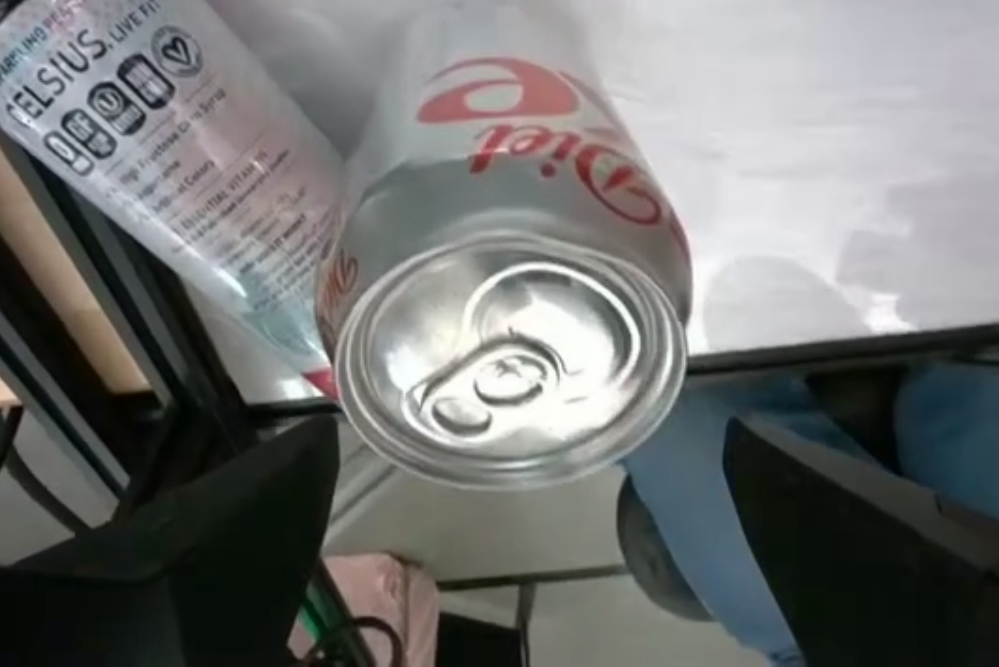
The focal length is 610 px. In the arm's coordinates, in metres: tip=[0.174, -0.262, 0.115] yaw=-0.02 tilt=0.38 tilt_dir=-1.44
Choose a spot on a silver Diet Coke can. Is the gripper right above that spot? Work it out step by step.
Silver Diet Coke can: at (513, 329)
Where the gripper would land: (527, 440)
Offset right in the image ≈ -0.005 m
Offset up in the image ≈ 0.031 m
Image right, in the arm's axes = (cos(yaw), sin(yaw)) = (cos(-0.02), sin(-0.02)) = (1.000, -0.020)
Image up, in the arm's axes = (-sin(yaw), cos(yaw)) = (0.020, 1.000)
Move = offset right × image right + offset up × image up = -0.005 × (1.000, -0.020) + 0.031 × (0.020, 1.000) = (-0.004, 0.031) m
Target = tip + move = (0.174, -0.262) + (-0.004, 0.031) = (0.170, -0.231) m
Length of the move = √((-0.004)² + 0.031²) = 0.031 m
Lined up (within 0.02 m)? 0.031 ≥ 0.02, so no
